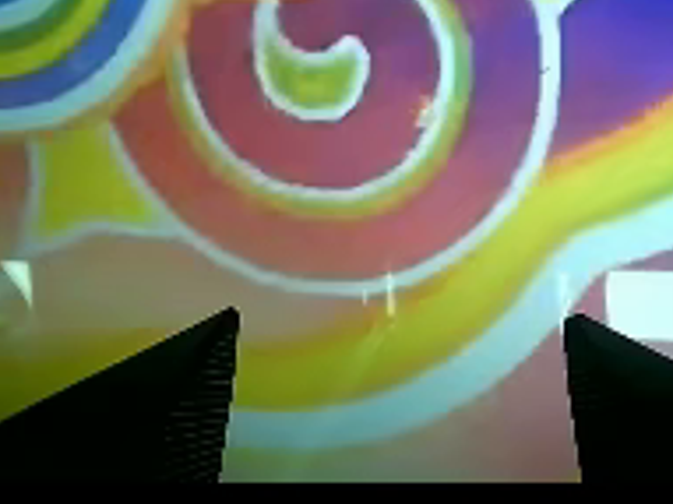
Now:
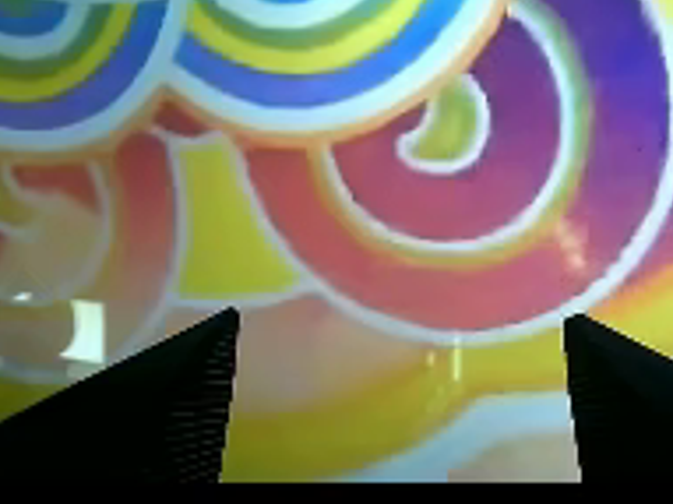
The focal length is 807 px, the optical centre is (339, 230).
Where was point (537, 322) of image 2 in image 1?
[448, 252]
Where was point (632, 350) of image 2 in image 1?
on the gripper
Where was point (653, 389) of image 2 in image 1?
on the gripper
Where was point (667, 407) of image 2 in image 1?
on the gripper
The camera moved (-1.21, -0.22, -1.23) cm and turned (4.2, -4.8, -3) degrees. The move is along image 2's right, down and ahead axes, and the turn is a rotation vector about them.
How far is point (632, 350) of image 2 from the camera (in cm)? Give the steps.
In image 1: it moves with the camera, so can't triangulate
Depth ≈ 14.0 cm
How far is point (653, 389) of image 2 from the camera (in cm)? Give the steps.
In image 1: it moves with the camera, so can't triangulate
Depth ≈ 12.4 cm
